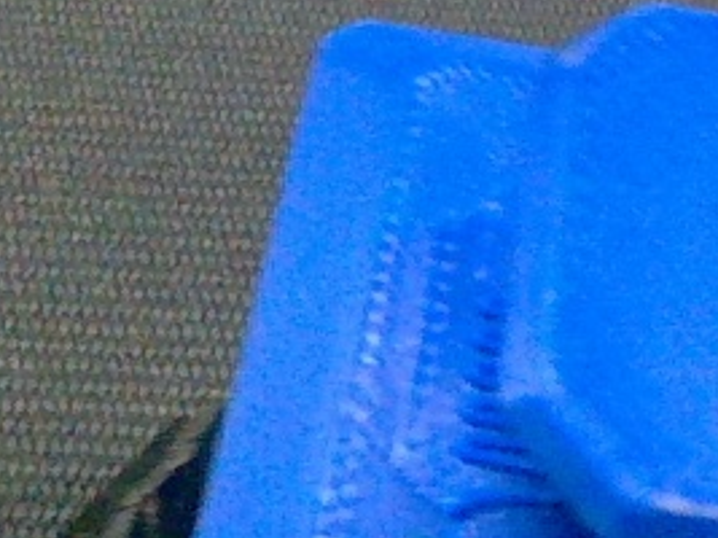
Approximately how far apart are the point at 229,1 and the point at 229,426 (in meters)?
0.11

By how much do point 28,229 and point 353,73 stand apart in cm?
8.1

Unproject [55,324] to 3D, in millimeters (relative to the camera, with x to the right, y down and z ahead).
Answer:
(-37, 7, 135)

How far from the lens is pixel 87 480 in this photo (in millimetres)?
126

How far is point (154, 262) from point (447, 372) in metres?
0.09

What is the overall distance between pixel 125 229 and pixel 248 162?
0.062 ft

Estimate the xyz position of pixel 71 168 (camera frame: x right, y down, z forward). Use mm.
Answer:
(-38, -14, 147)

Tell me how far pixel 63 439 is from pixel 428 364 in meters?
0.08

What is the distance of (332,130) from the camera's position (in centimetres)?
7.1

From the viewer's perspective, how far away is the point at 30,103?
0.15 m

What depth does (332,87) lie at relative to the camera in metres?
0.07

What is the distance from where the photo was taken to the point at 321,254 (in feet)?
0.22

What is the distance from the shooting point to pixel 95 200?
0.474 ft

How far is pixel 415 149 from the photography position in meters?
0.07

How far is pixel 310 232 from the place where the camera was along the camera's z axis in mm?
68

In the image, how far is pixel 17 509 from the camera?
0.12 meters

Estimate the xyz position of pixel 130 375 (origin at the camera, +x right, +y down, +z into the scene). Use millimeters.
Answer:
(-27, 13, 132)
